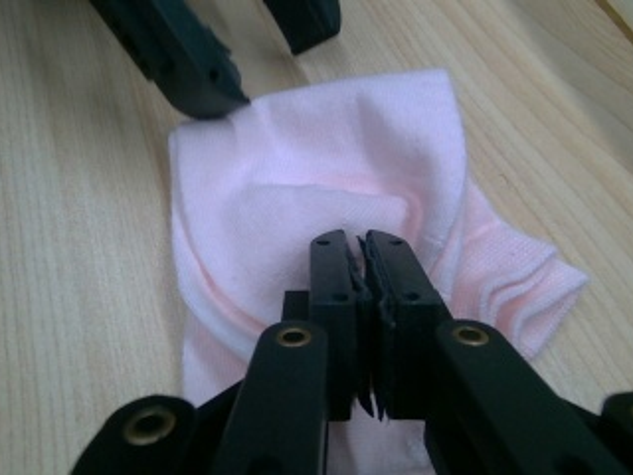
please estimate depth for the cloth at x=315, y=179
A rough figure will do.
11 cm.
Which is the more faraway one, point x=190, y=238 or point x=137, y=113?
Point x=137, y=113.
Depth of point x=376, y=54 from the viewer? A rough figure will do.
16 cm.
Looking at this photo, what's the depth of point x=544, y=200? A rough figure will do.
14 cm.
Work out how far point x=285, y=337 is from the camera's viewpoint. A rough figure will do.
6 cm.
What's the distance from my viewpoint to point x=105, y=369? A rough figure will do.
11 cm.
